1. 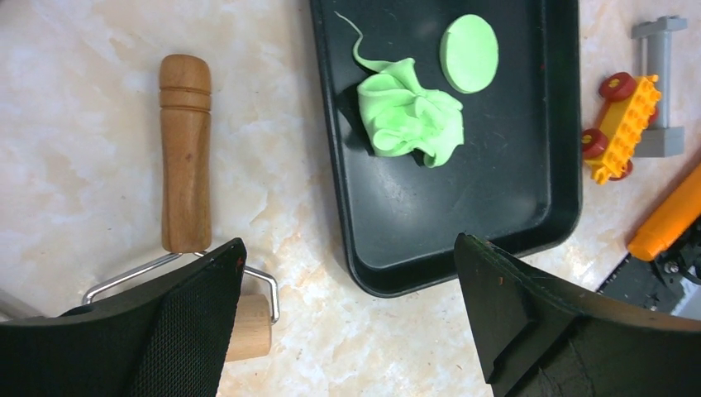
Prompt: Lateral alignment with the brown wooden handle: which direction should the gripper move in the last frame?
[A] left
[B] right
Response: A

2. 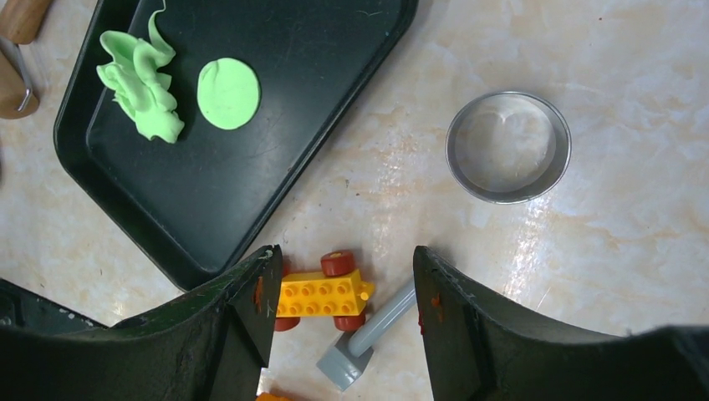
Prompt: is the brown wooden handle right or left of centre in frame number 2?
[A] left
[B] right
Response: A

